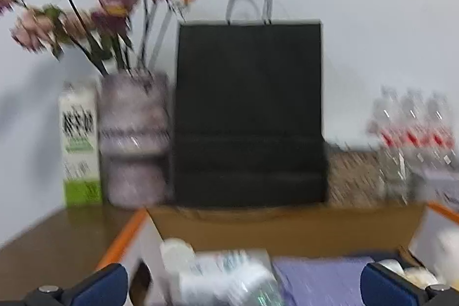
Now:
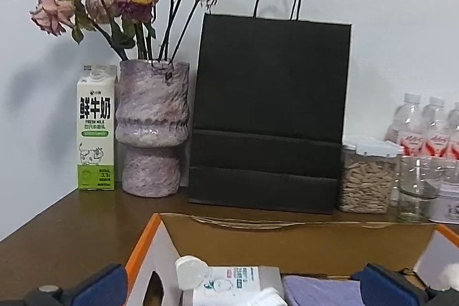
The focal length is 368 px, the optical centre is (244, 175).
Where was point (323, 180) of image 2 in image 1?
[308, 174]
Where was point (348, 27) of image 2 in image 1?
[318, 26]
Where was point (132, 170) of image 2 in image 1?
[118, 182]
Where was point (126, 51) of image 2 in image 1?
[105, 65]
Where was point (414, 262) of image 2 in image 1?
[408, 241]
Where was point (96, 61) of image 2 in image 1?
[77, 77]
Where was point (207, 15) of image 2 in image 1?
[182, 25]
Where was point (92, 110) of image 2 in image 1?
[75, 125]
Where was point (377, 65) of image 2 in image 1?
[352, 61]
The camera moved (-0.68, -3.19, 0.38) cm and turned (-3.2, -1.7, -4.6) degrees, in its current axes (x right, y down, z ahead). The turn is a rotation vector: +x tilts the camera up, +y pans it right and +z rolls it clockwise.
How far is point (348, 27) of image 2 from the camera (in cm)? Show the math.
In image 1: (318, 26)
Lens distortion: too large to triangulate
Estimated depth ≈ 54.7 cm
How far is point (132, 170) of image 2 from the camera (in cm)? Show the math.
In image 1: (118, 182)
Lens distortion: too large to triangulate
Estimated depth ≈ 63.2 cm
